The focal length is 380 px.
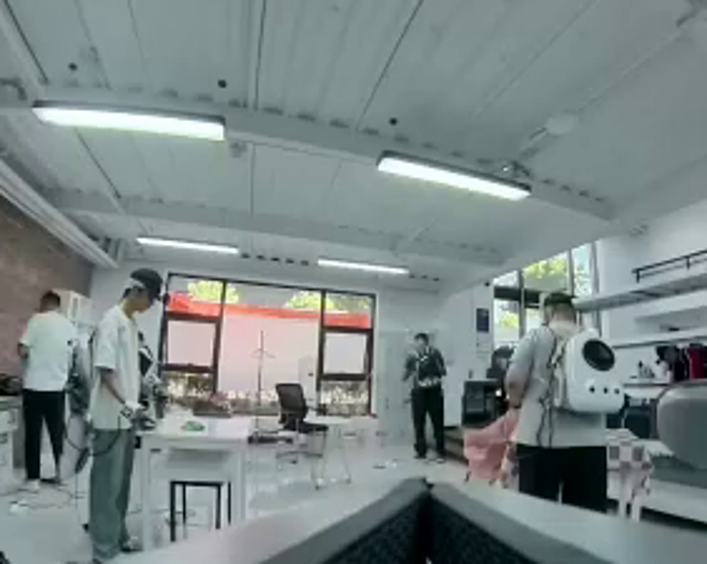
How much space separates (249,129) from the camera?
2503mm

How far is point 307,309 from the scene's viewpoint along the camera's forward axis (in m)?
5.88

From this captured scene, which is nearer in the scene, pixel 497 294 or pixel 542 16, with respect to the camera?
pixel 542 16

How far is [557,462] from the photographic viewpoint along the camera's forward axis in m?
1.60

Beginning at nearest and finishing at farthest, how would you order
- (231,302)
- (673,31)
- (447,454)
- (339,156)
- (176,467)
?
(673,31), (176,467), (339,156), (447,454), (231,302)

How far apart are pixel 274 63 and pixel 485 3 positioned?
4.133 ft

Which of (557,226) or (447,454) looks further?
(447,454)

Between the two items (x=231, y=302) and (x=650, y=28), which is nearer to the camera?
(x=650, y=28)

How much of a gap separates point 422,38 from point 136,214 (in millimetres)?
3653

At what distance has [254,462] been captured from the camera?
14.358ft

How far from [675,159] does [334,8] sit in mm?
2878

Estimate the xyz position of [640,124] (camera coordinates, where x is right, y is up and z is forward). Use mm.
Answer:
(2018, 1174, 2140)

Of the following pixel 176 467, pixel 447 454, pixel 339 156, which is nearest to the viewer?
pixel 176 467

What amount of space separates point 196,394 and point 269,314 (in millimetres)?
1619

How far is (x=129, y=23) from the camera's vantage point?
1.81 metres

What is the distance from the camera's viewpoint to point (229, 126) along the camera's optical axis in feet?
8.12

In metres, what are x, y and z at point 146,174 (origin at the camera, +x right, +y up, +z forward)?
(-2.074, 1.067, 3.573)

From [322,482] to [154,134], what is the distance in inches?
141.56

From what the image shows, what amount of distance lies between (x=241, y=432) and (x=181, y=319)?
3861 millimetres

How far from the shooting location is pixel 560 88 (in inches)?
79.62

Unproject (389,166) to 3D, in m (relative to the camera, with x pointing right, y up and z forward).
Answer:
(0.233, 0.780, 2.486)

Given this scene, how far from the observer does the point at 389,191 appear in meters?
3.65

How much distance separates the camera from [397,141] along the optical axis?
111.10 inches
